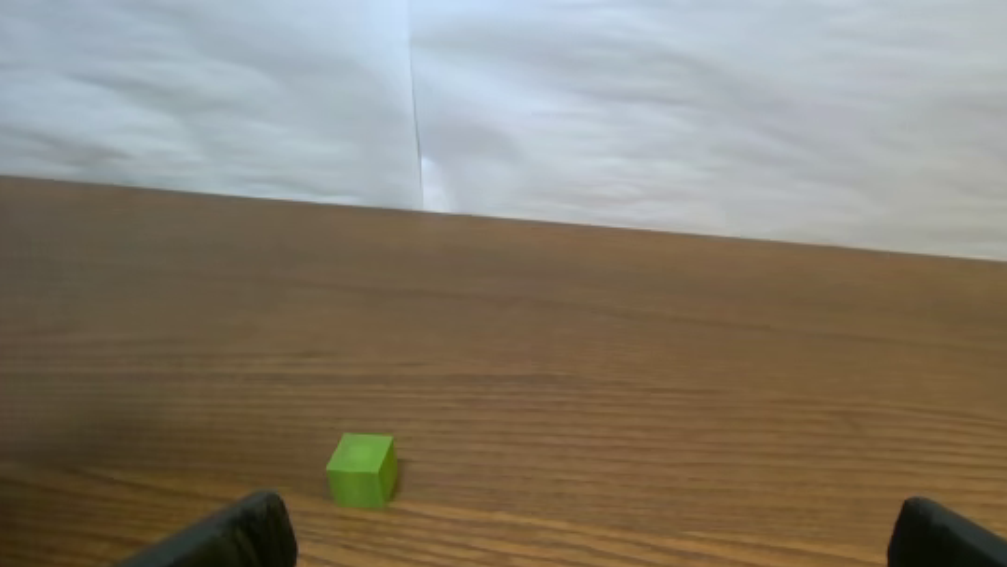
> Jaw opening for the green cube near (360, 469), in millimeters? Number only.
33
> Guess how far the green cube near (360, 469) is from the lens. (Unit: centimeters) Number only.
30.4
